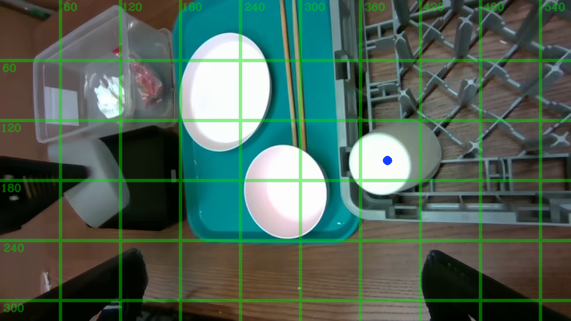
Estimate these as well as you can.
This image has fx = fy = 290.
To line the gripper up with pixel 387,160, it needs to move 9 centimeters right.
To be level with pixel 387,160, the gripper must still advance 16 centimeters.
